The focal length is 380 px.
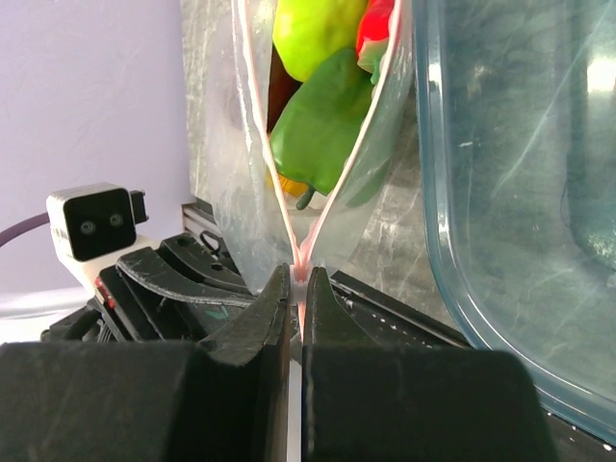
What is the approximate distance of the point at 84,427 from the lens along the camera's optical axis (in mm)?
30

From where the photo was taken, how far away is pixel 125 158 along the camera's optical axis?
681 mm

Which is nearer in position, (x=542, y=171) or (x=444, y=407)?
(x=444, y=407)

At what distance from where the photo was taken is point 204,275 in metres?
0.22

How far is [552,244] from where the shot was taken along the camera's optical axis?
0.722ft

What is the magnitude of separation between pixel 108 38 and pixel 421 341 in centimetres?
67.2

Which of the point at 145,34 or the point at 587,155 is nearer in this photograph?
the point at 587,155

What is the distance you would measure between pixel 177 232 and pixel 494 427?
2.621 ft

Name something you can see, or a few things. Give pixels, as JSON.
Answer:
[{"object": "green pepper", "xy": [322, 135]}]

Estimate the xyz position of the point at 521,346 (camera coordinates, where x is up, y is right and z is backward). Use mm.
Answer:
(-76, 134, -244)

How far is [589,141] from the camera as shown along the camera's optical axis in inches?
7.81

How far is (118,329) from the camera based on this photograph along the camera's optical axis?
217 mm

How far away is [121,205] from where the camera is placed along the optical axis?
0.24 metres

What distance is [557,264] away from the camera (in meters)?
0.22

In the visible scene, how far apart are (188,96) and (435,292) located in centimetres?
57.5

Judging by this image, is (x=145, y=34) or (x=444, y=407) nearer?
(x=444, y=407)

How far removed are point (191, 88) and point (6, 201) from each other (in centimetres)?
34.8

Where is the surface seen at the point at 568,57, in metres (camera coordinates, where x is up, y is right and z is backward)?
(0.092, 0.136, -0.201)
